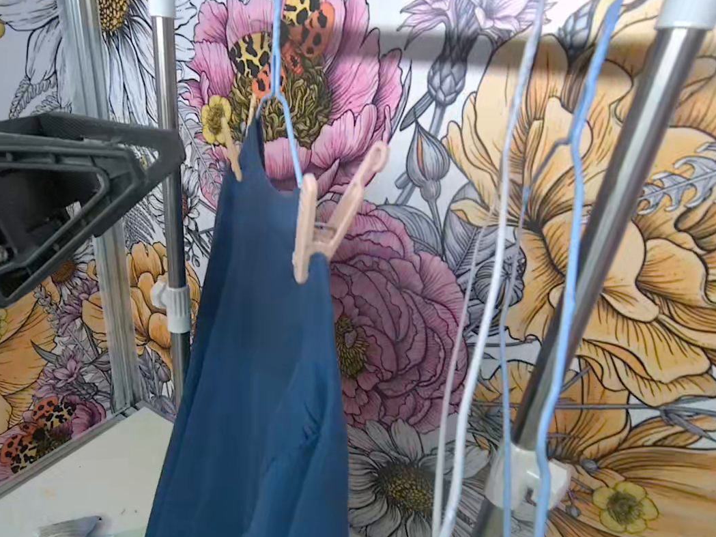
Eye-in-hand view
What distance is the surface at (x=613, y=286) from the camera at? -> 49.3 centimeters
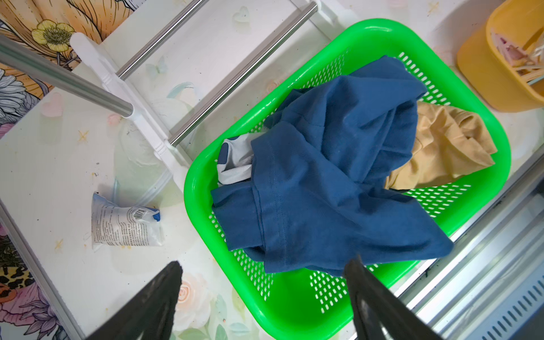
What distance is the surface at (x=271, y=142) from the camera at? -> 22.9 centimeters
